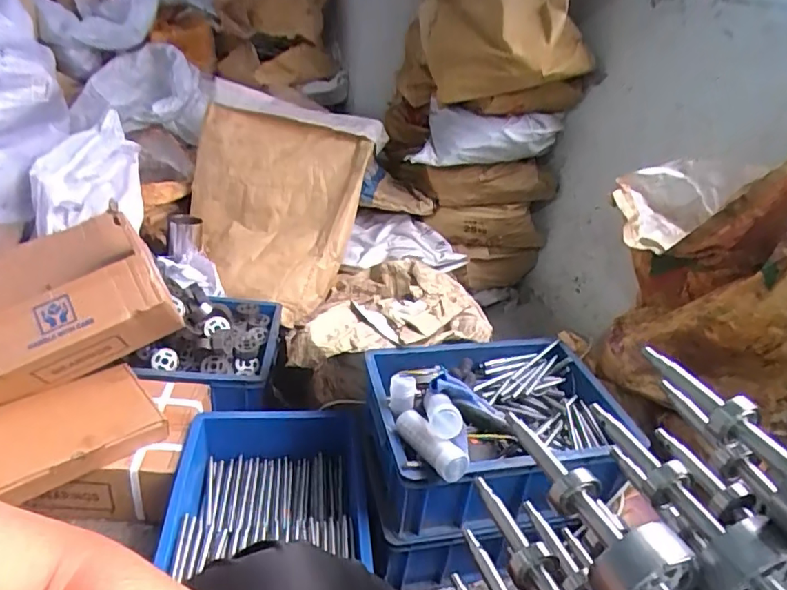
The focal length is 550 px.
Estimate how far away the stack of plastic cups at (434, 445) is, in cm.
75.7
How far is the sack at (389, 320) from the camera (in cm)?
113.9
